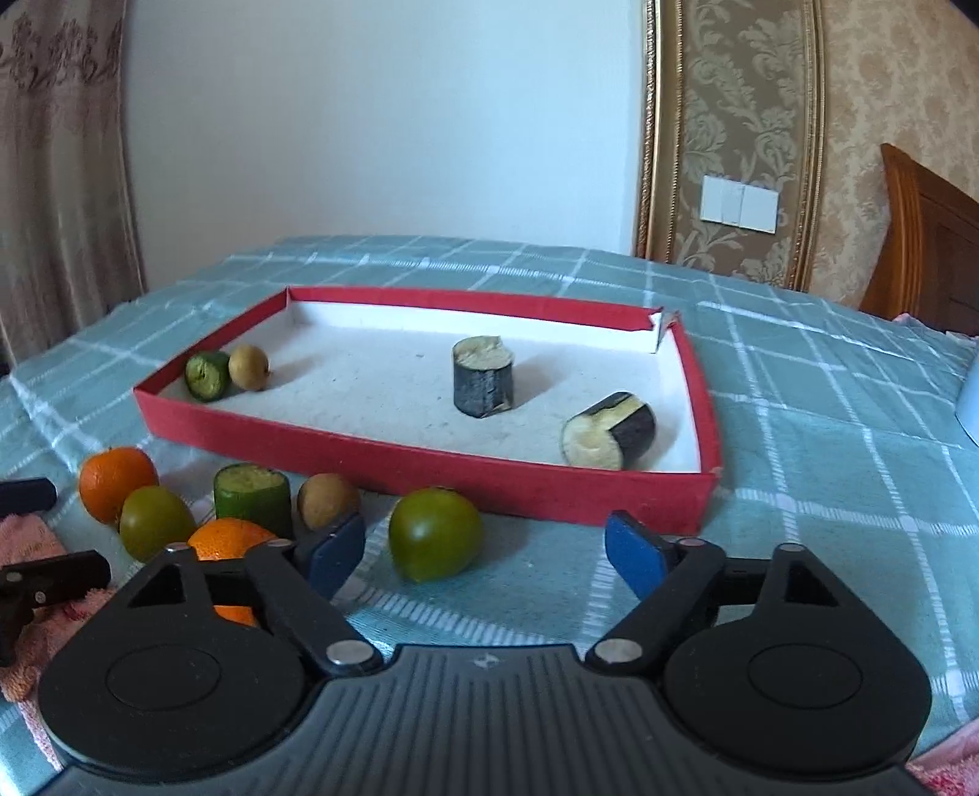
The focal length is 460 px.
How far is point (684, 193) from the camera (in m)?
0.734
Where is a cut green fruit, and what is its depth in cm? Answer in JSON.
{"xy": [253, 493], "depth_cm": 15.6}
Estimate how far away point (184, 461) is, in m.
0.216
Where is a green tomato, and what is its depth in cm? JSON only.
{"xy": [433, 529], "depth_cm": 15.1}
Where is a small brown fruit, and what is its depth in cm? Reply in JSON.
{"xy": [249, 363], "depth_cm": 26.5}
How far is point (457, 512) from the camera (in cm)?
15.7
